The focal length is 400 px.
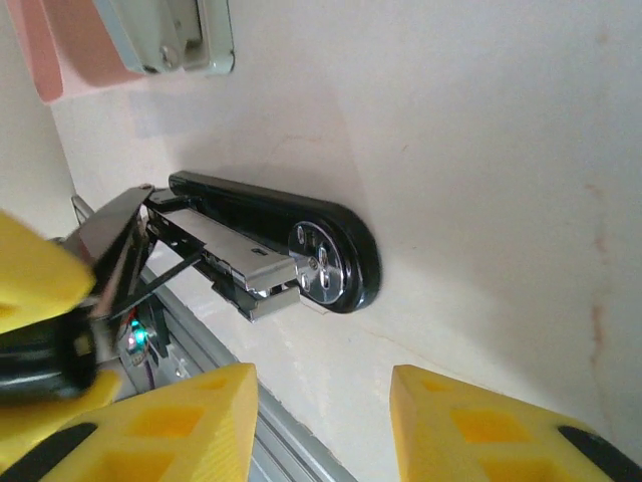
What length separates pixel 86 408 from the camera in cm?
9.1

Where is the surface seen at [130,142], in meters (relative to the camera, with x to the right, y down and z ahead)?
(-0.139, -0.073, 0.289)

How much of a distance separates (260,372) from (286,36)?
173 mm

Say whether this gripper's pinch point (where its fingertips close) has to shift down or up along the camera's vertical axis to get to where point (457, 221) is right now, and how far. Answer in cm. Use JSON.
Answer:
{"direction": "up", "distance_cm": 3.8}

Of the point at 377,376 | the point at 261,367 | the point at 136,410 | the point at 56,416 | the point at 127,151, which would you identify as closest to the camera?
the point at 136,410

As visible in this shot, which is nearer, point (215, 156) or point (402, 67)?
point (402, 67)

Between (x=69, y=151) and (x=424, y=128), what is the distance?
0.59 metres

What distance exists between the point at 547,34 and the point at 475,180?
0.097ft

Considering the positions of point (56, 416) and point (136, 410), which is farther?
point (56, 416)

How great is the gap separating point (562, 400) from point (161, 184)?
251 mm

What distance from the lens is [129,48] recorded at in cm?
13.3

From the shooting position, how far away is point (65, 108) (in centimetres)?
46.0

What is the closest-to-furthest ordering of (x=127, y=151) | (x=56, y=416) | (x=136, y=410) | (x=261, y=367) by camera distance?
1. (x=136, y=410)
2. (x=56, y=416)
3. (x=261, y=367)
4. (x=127, y=151)

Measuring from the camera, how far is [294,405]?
0.660ft

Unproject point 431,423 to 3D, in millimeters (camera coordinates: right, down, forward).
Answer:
(19, 30, 65)

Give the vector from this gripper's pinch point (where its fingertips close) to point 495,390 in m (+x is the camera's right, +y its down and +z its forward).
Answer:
(0.043, 0.004, 0.005)

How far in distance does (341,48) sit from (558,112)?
0.191 feet

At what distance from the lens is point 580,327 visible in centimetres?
7.8

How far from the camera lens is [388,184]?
10.7cm

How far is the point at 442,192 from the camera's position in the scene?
94mm

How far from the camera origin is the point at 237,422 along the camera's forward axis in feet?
0.24

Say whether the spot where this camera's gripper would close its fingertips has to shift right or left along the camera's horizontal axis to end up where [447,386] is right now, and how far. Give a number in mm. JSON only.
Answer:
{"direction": "right", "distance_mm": 24}

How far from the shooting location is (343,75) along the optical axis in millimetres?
107

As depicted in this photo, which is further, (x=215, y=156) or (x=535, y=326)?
(x=215, y=156)

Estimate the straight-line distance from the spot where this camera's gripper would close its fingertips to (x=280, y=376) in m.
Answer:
0.12

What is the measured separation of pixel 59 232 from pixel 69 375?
69.3 cm

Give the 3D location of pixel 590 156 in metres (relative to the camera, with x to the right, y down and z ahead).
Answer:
(0.047, -0.015, 0.068)
